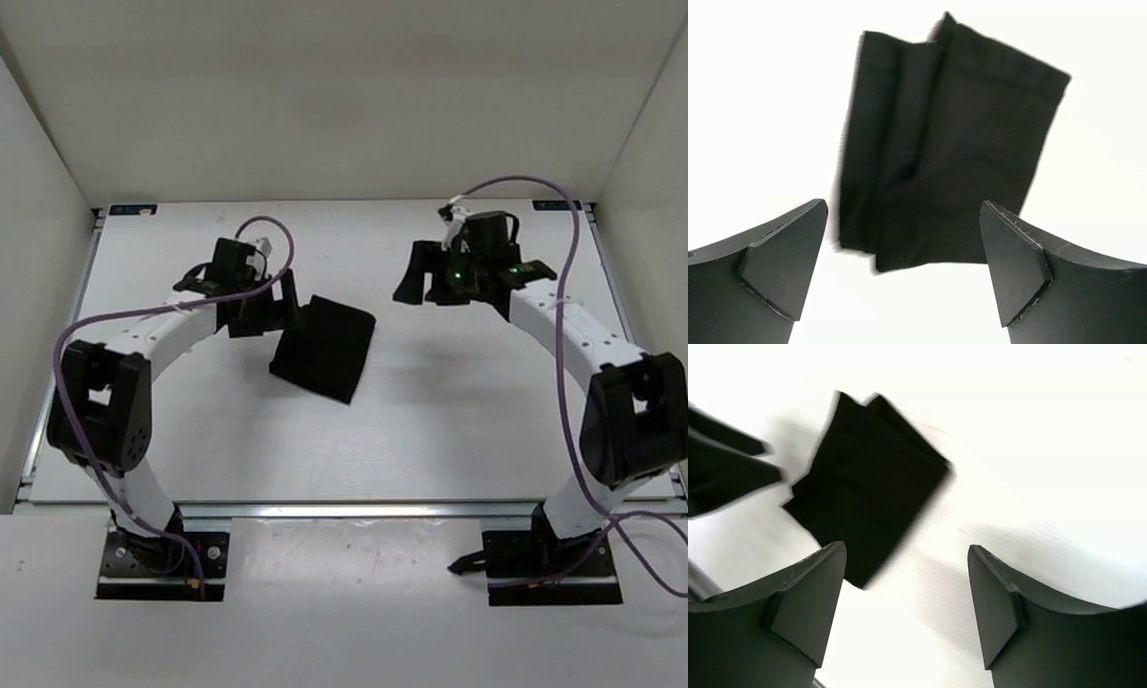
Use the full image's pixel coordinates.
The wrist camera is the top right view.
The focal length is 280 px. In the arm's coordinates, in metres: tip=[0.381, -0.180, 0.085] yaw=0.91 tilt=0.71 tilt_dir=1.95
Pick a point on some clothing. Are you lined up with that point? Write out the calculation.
Clothing: pixel (946, 143)
Spot straight below the gripper: (868, 172)
Gap right in the image ≈ 0.065 m
Gap up in the image ≈ 0.018 m
Image right, in the arm's axes = (cos(yaw), sin(yaw)) = (cos(0.91), sin(0.91)) = (0.614, 0.790)
Image up, in the arm's axes = (-sin(yaw), cos(yaw)) = (-0.790, 0.614)
Move = gap right · image right + gap up · image up = 0.065 · (0.614, 0.790) + 0.018 · (-0.790, 0.614) = (0.026, 0.062) m
New position = tip + move = (0.381, -0.180) + (0.026, 0.062) = (0.407, -0.118) m
Length of the move = √(0.026² + 0.062²) = 0.067 m
Lined up (within 0.02 m)? 0.067 ≥ 0.02, so no
